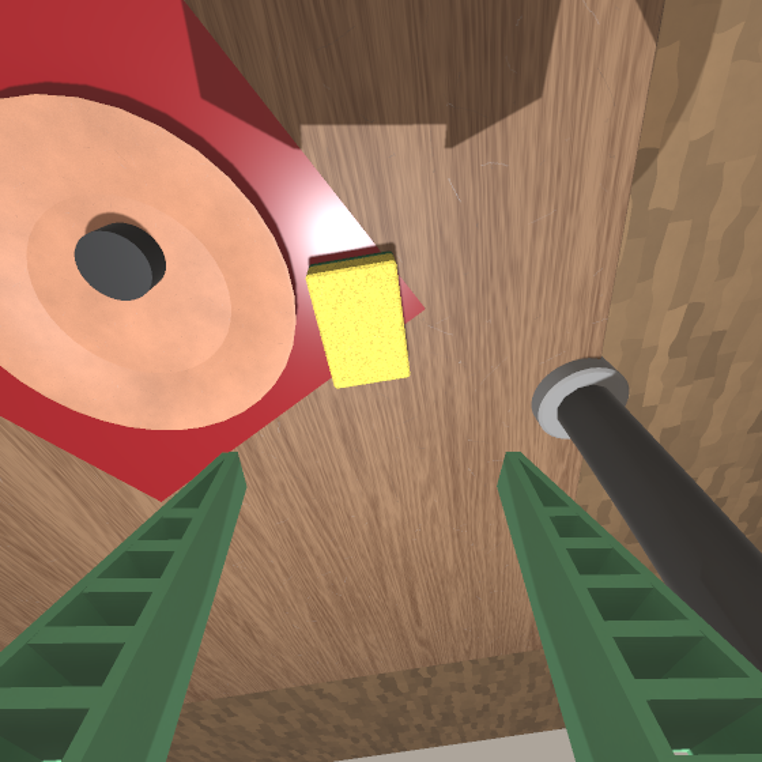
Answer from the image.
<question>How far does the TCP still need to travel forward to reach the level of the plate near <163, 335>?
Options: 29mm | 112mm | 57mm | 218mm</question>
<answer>218mm</answer>
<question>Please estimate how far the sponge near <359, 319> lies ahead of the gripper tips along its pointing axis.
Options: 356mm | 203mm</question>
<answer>203mm</answer>
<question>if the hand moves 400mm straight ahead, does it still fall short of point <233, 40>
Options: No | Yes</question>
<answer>No</answer>
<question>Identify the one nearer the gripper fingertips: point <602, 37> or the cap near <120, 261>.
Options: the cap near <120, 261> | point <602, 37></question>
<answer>the cap near <120, 261></answer>
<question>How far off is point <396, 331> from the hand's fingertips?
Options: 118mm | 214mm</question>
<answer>214mm</answer>
